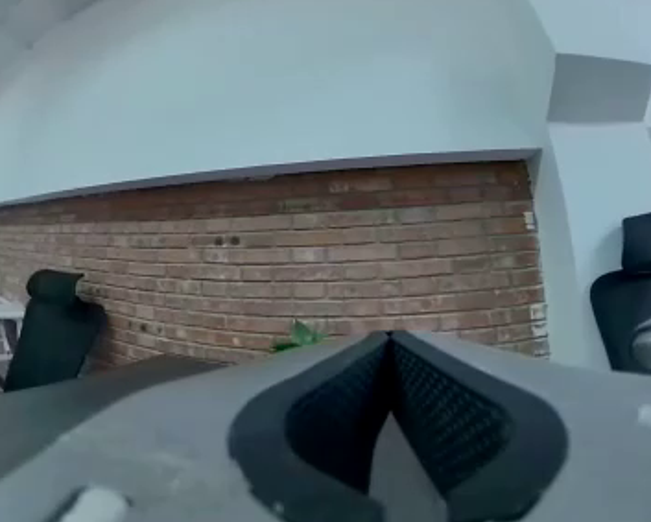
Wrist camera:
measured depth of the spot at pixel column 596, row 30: 37.7cm
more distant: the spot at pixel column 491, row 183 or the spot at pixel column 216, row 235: the spot at pixel column 216, row 235
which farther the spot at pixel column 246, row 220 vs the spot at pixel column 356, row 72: the spot at pixel column 246, row 220
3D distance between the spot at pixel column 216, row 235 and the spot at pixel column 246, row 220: 13.5cm
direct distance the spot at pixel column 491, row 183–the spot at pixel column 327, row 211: 56.9cm
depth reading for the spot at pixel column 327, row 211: 93.8cm
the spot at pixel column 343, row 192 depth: 92.4cm
